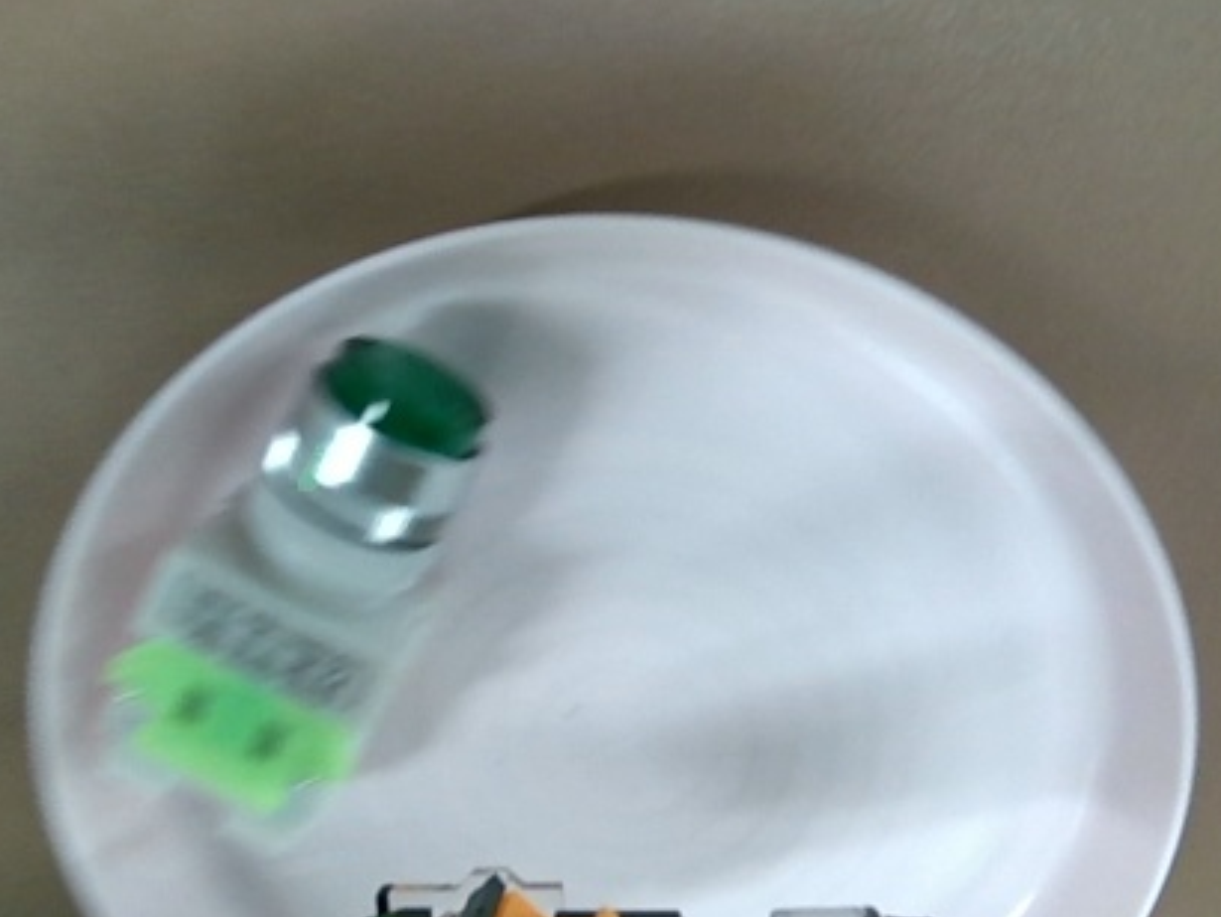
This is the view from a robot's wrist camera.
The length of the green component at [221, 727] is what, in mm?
35 millimeters, roughly.
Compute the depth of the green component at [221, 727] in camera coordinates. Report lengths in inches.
6.6 inches, roughly.
